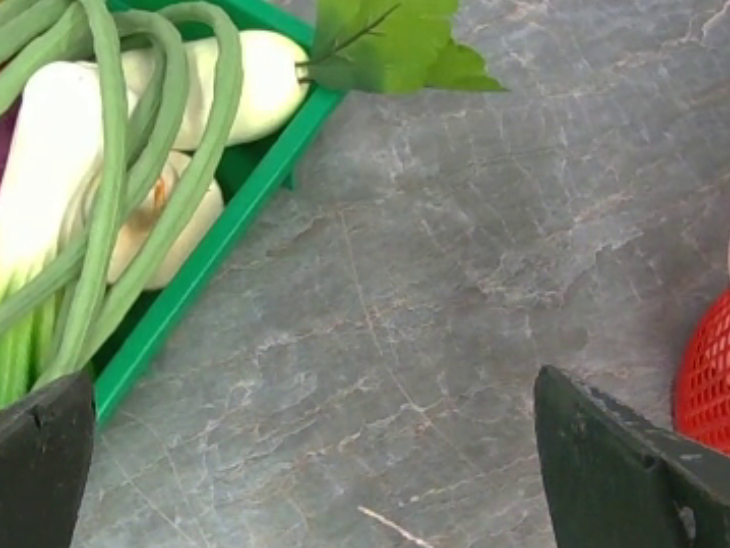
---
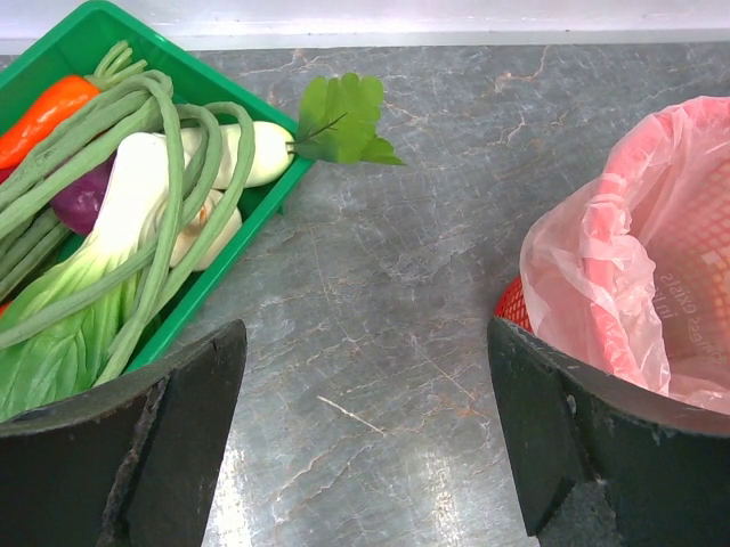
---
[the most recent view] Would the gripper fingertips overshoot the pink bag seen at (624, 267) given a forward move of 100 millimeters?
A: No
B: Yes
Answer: B
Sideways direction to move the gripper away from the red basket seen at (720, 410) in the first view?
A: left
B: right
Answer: A
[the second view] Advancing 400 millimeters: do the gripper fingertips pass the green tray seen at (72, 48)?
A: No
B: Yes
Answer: B
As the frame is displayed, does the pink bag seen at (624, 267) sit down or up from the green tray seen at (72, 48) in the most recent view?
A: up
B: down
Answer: B
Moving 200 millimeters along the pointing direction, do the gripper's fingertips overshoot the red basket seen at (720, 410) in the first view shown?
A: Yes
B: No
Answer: A
